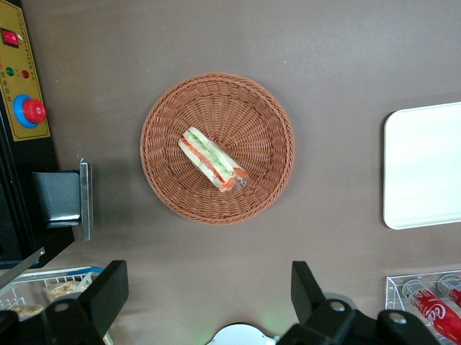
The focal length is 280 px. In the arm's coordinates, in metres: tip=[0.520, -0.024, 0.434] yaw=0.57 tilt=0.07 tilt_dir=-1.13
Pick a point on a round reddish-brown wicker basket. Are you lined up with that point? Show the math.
Round reddish-brown wicker basket: at (229, 107)
Spot straight below the gripper: (225, 161)
Error right in the image ≈ 0.006 m
Error up in the image ≈ 0.091 m
Image right, in the arm's axes = (cos(yaw), sin(yaw)) = (cos(0.57), sin(0.57)) = (0.842, 0.540)
Image up, in the arm's axes = (-sin(yaw), cos(yaw)) = (-0.540, 0.842)
Move = error right * image right + error up * image up = 0.006 * (0.842, 0.540) + 0.091 * (-0.540, 0.842) = (-0.044, 0.080) m
Target = tip + move = (0.520, -0.024) + (-0.044, 0.080) = (0.476, 0.056) m
Distance to move = sqrt((-0.044)^2 + 0.080^2) = 0.091 m
Lined up (within 0.02 m)? 0.091 >= 0.02, so no
